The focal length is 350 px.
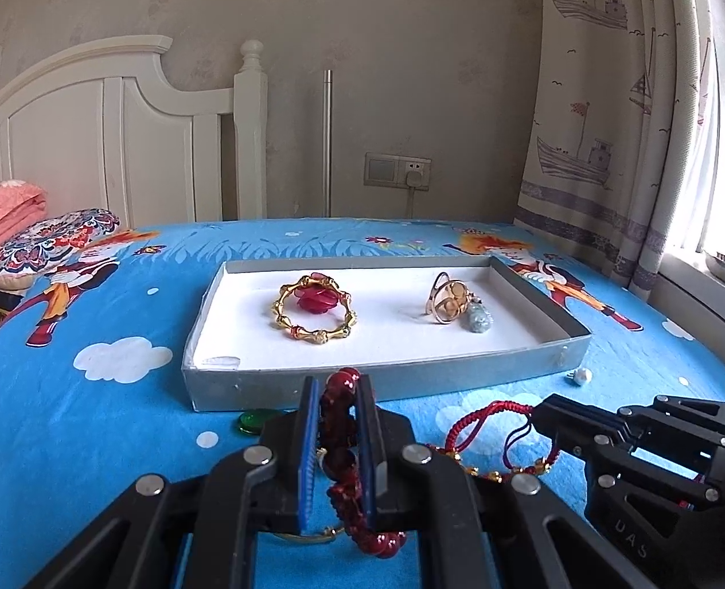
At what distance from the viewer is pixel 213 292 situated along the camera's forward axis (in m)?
0.275

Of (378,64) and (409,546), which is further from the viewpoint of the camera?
(378,64)

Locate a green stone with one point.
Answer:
[256, 421]

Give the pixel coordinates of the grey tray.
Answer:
(397,375)

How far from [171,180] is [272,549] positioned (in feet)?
3.182

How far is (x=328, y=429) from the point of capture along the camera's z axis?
0.105 meters

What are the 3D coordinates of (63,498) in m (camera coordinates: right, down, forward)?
(-0.152, 0.106, 0.110)

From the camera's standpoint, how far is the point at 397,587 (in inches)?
4.21

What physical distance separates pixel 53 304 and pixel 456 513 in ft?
1.383

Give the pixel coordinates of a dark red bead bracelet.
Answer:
(376, 539)

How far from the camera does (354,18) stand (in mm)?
714

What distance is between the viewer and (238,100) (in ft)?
2.440

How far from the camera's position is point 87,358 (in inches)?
8.46

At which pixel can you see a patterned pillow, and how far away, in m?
(53, 238), 0.521 m

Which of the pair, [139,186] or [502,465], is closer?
[502,465]

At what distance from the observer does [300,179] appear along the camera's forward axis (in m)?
0.897

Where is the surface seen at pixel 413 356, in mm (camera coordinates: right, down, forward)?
(38, 45, 256)

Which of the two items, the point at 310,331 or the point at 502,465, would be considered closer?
the point at 502,465

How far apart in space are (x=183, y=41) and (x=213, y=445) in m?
1.044

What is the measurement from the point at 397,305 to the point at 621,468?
243mm

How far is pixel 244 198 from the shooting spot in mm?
855
